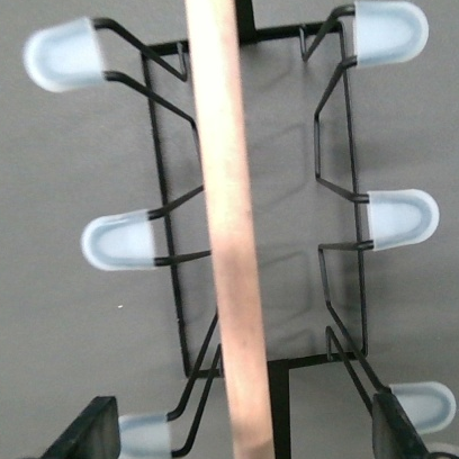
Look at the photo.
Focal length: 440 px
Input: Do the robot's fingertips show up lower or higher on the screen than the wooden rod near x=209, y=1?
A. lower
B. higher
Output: A
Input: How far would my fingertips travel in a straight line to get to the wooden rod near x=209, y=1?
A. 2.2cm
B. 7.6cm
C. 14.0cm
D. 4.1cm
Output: C
